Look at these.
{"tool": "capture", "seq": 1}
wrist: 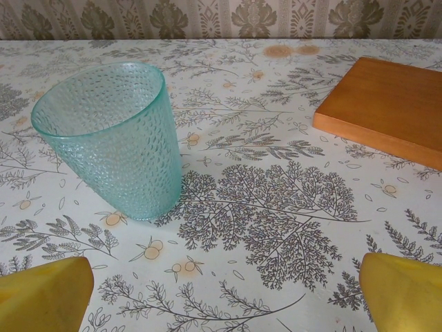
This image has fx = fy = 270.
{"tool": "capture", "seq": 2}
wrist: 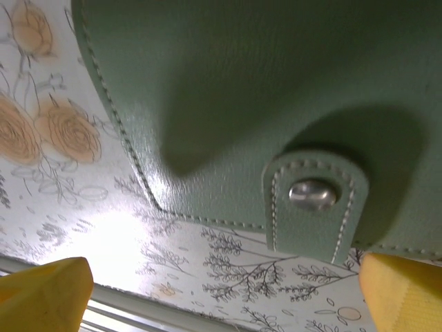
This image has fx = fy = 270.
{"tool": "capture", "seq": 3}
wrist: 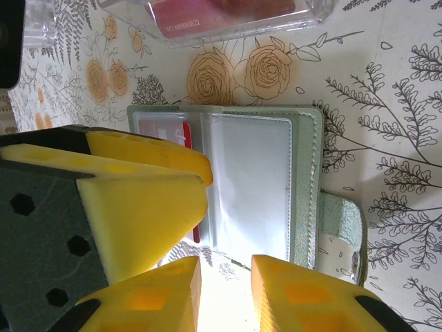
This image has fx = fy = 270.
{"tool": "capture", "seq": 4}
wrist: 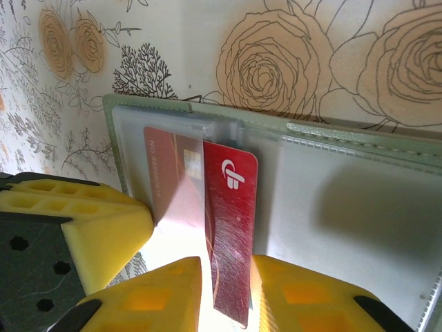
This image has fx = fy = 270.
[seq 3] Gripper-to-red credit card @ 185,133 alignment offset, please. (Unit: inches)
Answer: left 0.9, then up 0.7
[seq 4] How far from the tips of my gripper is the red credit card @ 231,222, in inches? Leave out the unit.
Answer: 0.6
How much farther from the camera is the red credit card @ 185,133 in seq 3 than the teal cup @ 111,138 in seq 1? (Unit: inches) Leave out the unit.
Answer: 1.4
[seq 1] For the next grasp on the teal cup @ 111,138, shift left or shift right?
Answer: left
